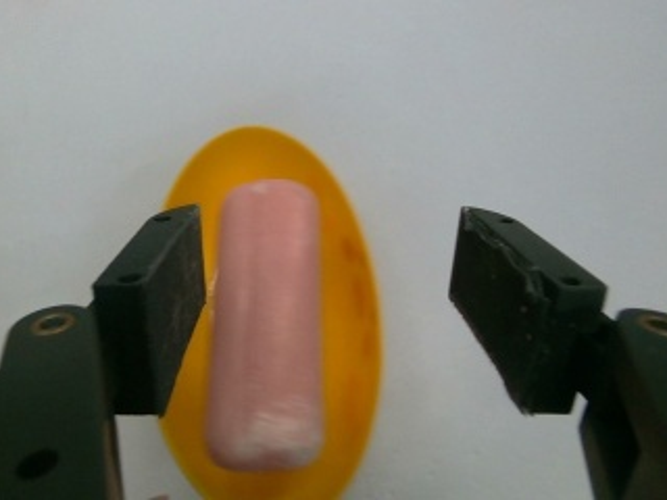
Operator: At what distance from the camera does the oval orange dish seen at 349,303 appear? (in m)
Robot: 0.162 meters.
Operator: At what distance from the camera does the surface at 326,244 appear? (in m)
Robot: 0.166 meters.
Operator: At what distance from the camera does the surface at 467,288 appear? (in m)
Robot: 0.106 meters.
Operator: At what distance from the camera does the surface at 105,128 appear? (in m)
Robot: 0.216 meters.
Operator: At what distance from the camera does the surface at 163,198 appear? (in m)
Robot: 0.205 meters.
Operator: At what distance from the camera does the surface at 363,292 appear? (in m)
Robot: 0.161 meters.
